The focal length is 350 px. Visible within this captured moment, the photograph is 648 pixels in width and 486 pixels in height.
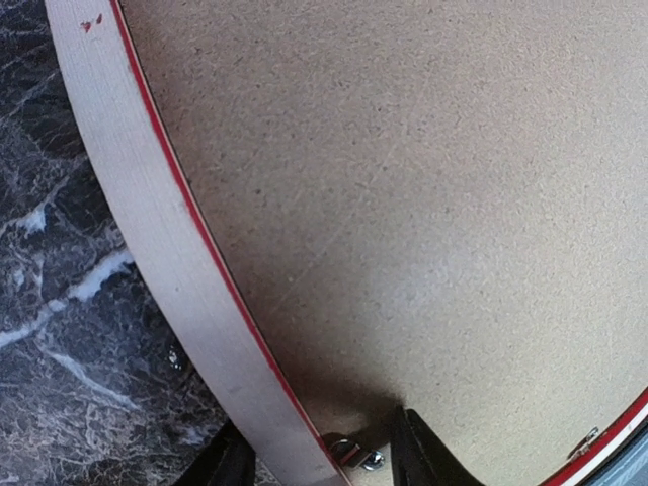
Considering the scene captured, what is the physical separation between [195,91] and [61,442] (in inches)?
5.03

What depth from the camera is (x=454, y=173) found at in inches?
3.11

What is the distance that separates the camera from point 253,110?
69 millimetres

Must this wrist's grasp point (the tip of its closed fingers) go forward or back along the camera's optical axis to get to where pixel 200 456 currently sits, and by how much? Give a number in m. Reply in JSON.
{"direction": "back", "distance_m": 0.026}

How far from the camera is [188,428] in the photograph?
9.6 cm

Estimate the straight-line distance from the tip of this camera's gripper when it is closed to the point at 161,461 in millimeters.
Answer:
60

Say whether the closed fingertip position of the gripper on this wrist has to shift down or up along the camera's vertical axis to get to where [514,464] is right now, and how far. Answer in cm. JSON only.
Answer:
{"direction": "down", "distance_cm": 3.9}

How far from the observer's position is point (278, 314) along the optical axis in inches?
3.12

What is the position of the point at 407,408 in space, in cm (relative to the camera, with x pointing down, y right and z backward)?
(4.9, 2.8, -9.4)

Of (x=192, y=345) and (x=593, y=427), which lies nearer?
(x=192, y=345)

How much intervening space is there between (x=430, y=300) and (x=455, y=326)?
12 millimetres

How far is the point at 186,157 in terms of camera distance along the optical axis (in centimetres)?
6.9

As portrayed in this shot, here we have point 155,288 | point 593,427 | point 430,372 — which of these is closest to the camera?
point 155,288

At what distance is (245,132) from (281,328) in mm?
45

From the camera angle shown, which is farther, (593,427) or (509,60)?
(593,427)

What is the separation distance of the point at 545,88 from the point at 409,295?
0.235 ft

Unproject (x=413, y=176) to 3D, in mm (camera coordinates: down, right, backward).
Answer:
(-16, 23, -78)

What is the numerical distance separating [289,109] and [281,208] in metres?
0.021

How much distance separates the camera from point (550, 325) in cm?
9.4

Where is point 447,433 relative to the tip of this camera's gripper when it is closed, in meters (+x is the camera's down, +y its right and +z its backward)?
(0.010, 0.042, -0.008)

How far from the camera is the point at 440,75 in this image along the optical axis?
0.240ft

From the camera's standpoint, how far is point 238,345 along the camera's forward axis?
0.070m

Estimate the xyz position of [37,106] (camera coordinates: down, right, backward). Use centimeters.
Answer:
(-3.8, -7.7, -7.0)

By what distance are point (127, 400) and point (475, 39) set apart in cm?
14.4

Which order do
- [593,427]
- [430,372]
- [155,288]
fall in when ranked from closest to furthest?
[155,288] → [430,372] → [593,427]

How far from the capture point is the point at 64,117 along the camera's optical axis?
7.3 cm

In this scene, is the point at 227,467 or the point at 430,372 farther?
the point at 430,372
